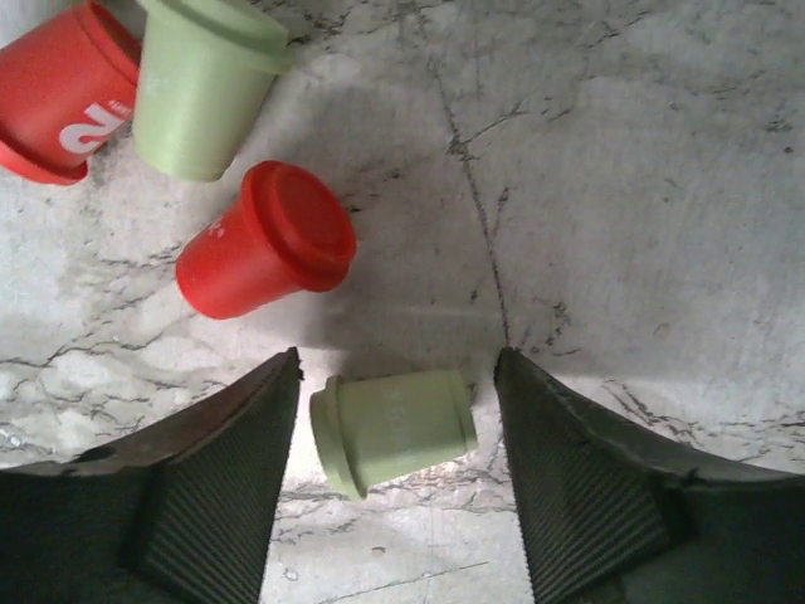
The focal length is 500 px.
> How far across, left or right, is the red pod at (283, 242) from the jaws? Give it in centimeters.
2.3 left
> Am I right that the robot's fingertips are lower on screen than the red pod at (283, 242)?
yes
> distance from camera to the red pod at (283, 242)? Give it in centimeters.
11.6
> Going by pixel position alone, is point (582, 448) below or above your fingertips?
below
